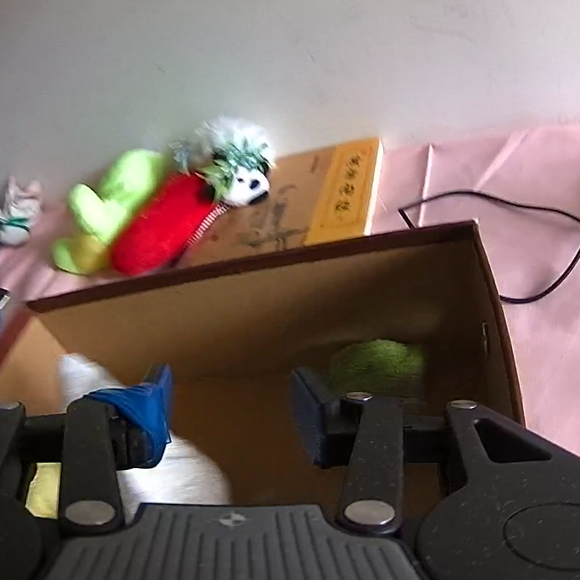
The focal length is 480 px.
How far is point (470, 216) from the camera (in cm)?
38.7
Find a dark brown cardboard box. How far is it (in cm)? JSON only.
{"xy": [232, 327], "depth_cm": 31.3}
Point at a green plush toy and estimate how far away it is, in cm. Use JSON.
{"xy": [136, 174], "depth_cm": 59.2}
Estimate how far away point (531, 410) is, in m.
0.234
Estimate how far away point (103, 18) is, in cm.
52.6
